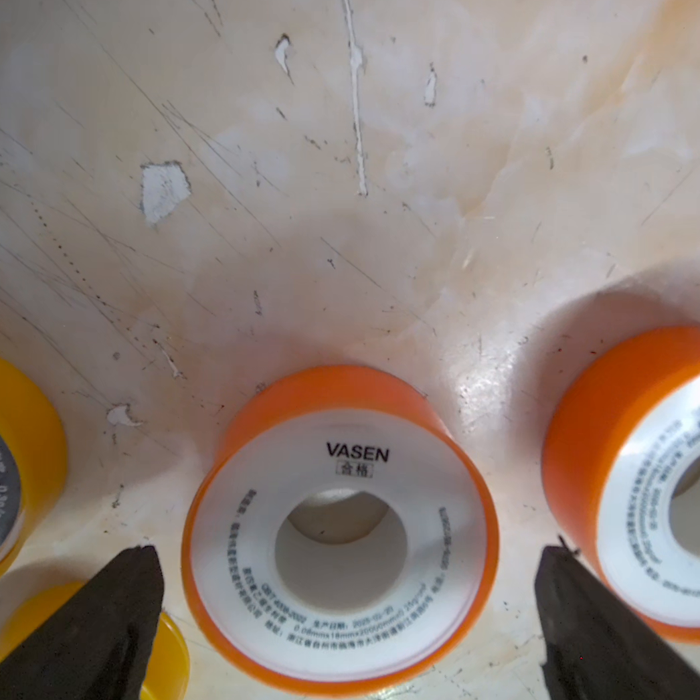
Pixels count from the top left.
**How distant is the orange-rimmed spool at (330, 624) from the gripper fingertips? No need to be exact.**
2 centimetres

